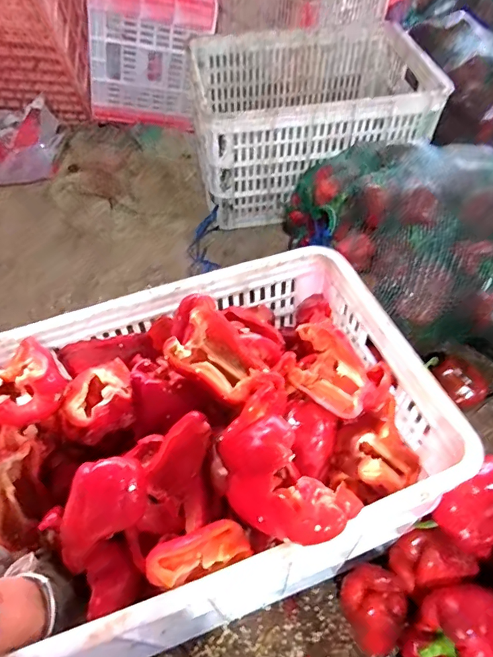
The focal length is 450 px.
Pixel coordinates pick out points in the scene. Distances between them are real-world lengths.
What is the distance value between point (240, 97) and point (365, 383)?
927mm

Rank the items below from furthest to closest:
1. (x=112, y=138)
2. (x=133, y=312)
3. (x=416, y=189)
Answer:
(x=112, y=138) > (x=416, y=189) > (x=133, y=312)

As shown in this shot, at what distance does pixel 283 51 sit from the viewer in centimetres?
106.6

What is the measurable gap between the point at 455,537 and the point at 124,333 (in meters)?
0.485

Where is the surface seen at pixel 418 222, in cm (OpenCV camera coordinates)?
(27.0, -16.6, 70.7)

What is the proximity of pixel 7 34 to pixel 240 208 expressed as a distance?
0.621 m

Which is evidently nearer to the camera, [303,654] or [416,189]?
[303,654]

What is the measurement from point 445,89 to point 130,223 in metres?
0.726

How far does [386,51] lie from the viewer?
1090mm

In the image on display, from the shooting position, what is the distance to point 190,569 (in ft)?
1.315

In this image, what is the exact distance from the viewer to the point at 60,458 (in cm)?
53.2

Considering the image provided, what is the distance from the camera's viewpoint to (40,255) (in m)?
1.007

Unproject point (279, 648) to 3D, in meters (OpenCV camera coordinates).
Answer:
(0.043, 0.424, 0.596)

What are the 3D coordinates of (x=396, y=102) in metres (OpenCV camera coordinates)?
(0.296, -0.445, 0.885)

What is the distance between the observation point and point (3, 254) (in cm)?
101.3

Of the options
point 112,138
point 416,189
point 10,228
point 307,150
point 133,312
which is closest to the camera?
point 133,312

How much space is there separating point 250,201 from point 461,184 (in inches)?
17.64

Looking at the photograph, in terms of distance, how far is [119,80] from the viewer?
1.114 meters

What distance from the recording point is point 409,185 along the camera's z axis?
0.711 m

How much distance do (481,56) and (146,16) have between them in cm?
77.0

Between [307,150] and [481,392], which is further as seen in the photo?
[307,150]

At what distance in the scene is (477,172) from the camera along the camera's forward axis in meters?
0.721

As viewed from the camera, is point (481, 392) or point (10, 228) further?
point (10, 228)
